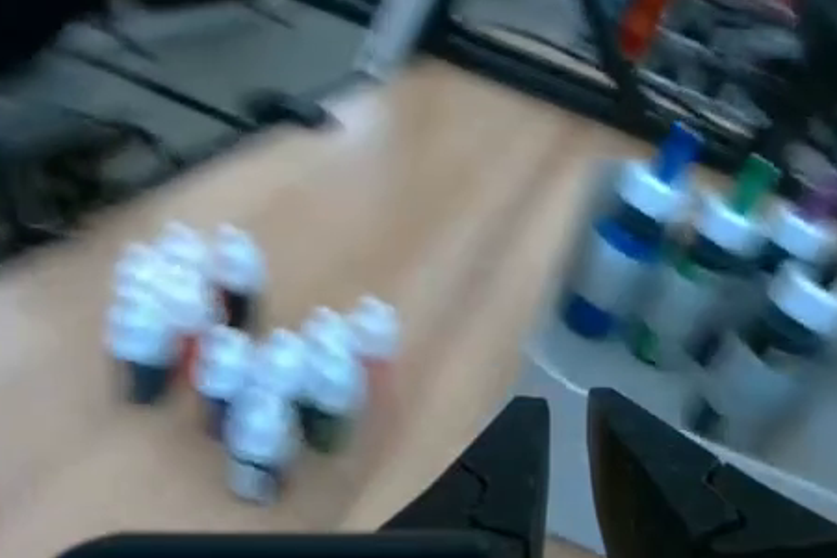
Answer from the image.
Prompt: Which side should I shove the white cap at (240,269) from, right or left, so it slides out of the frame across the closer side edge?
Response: right

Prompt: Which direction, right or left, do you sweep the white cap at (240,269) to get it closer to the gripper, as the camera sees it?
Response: right

